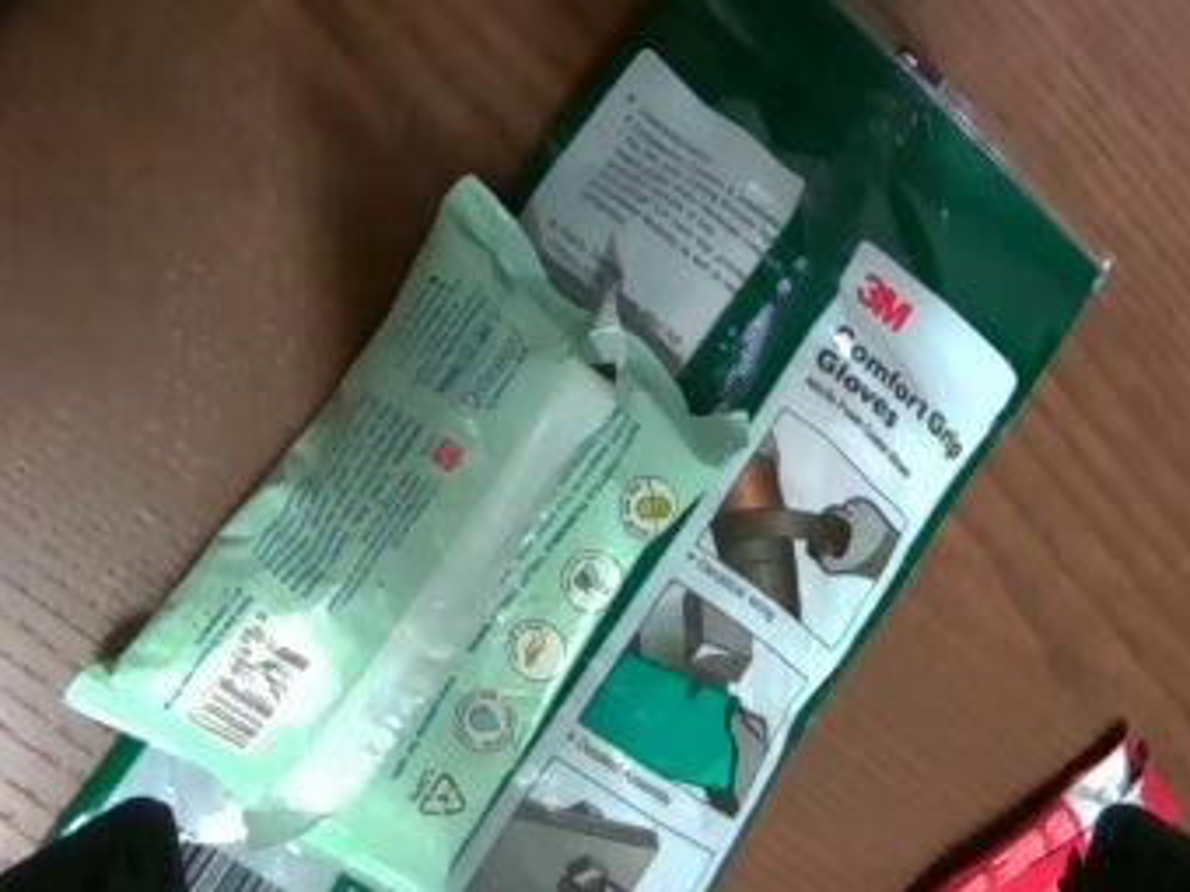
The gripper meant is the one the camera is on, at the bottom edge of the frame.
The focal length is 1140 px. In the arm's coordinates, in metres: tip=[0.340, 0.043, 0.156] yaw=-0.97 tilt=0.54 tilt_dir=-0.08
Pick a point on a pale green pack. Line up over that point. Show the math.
Pale green pack: at (344, 669)
Where the gripper would land: (369, 609)
Gap right in the picture ≈ -0.004 m
Gap up in the picture ≈ -0.012 m
Picture right, in the arm's axes = (cos(yaw), sin(yaw)) = (cos(-0.97), sin(-0.97)) = (0.565, -0.825)
Picture up, in the arm's axes = (-sin(yaw), cos(yaw)) = (0.825, 0.565)
Move = gap right · picture right + gap up · picture up = -0.004 · (0.565, -0.825) + (-0.012) · (0.825, 0.565) = (-0.012, -0.003) m
Goal = tip + move = (0.340, 0.043) + (-0.012, -0.003) = (0.328, 0.040) m
Distance to move = √((-0.012)² + (-0.003)²) = 0.012 m
Lined up before the move (within 0.02 m)? 0.012 < 0.02, so yes
